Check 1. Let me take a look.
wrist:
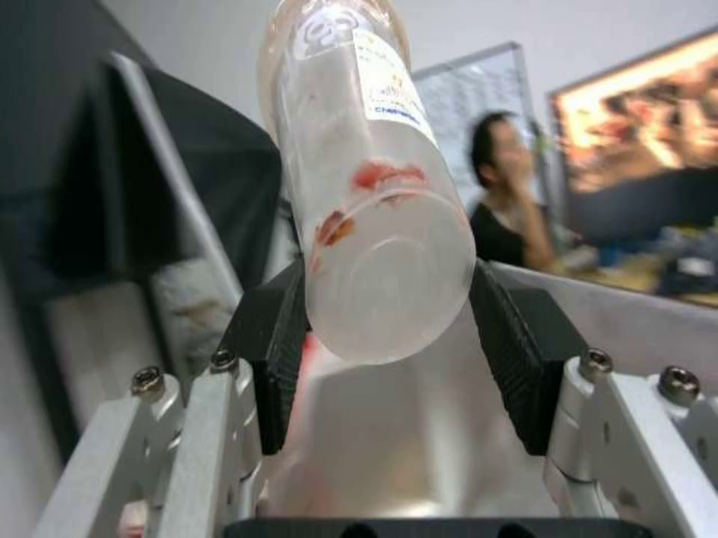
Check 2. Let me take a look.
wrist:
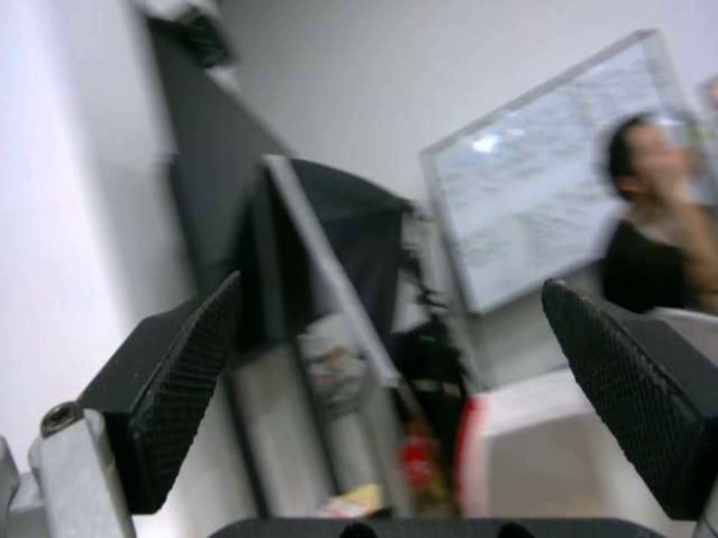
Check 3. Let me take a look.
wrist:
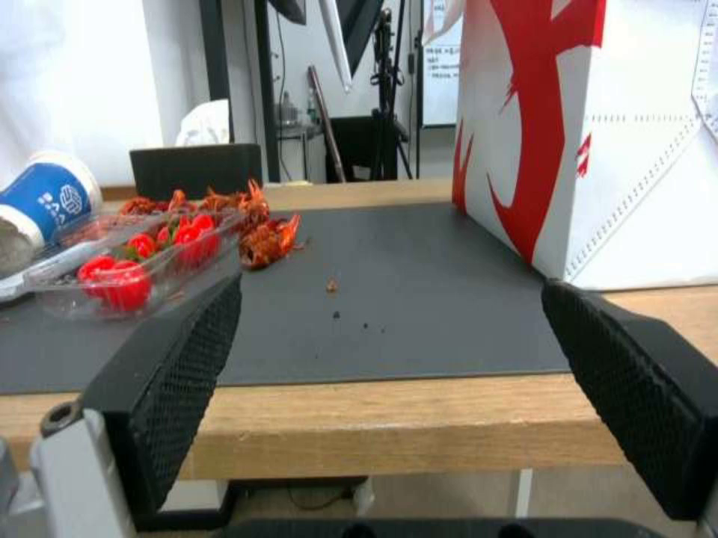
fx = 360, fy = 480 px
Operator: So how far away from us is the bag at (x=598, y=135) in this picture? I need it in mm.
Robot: Roughly 248 millimeters
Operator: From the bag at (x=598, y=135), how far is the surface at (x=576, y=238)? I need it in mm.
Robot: Roughly 55 millimeters
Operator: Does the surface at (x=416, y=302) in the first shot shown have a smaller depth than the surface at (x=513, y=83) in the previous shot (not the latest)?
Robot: Yep
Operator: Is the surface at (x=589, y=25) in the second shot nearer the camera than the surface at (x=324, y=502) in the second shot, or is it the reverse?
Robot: The surface at (x=324, y=502) in the second shot
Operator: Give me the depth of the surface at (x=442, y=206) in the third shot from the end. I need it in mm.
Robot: Roughly 111 millimeters
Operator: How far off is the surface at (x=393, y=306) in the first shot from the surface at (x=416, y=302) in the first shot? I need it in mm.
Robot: Roughly 8 millimeters
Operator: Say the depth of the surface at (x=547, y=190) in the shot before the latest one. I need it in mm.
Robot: Roughly 2254 millimeters
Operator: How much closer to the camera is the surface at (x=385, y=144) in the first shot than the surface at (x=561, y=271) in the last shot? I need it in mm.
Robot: 159 millimeters
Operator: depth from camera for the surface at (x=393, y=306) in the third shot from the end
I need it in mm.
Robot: Roughly 124 millimeters
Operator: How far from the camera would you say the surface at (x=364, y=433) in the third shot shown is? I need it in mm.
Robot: Roughly 170 millimeters
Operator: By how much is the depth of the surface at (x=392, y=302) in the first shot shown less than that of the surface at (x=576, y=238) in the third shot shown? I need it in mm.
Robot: 141 millimeters
